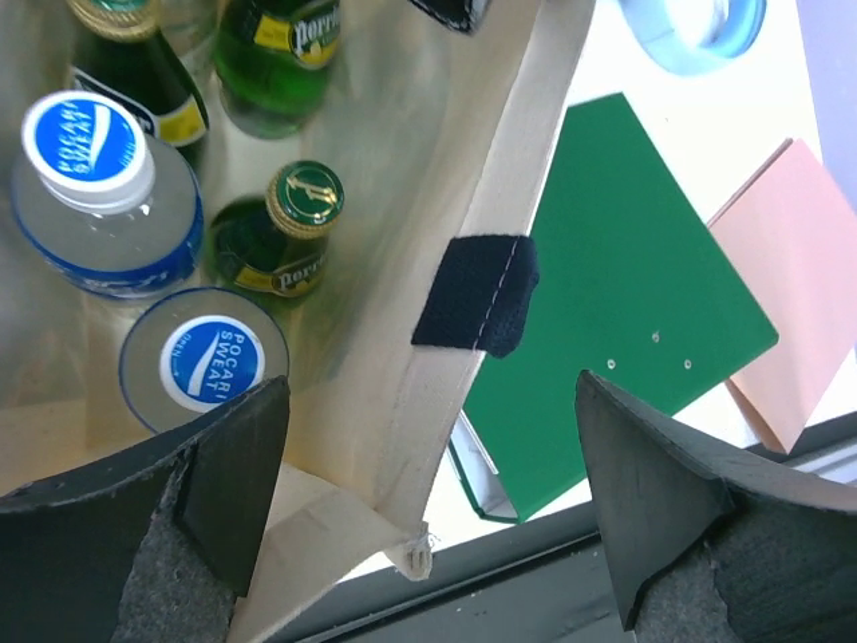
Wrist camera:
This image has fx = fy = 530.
<question>If this camera image were flipped horizontally once, which side of the Chang bottle near <123, 60> would the green Perrier bottle near <275, 50> be on: left or right?</question>
<answer>left</answer>
<question>If the green Perrier bottle near <275, 50> were pushed sideways until it fit snugly against the Chang bottle near <123, 60>, which way would it travel in the photo, right or left?</question>
<answer>left</answer>
